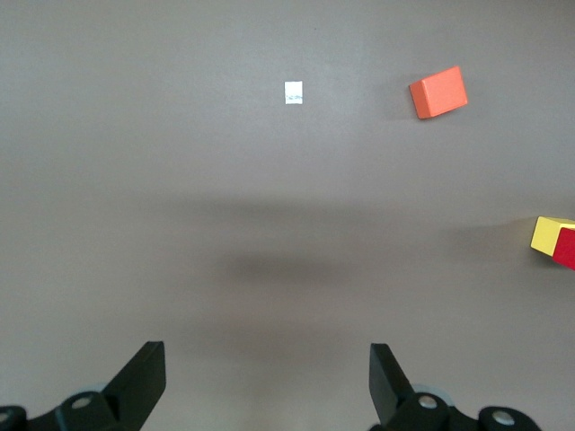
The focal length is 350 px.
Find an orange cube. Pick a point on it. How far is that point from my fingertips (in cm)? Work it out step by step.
Where the fingertips would meet: pixel (268, 350), depth ~ 16.4 cm
Orange cube: pixel (437, 93), depth ~ 43.9 cm
Forward = object depth - fingertip depth = 43.9 - 16.4 = 27.5 cm
Right of the fingertips ~ 19.8 cm
Down from the fingertips ~ -22.2 cm
Straight-line distance = sqrt(forward**2 + right**2 + down**2) = sqrt(27.5**2 + 19.8**2 + (-22.2)**2) = 40.5 cm
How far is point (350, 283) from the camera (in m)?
0.546
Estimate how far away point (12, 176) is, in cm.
51.0
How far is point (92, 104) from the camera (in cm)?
48.5
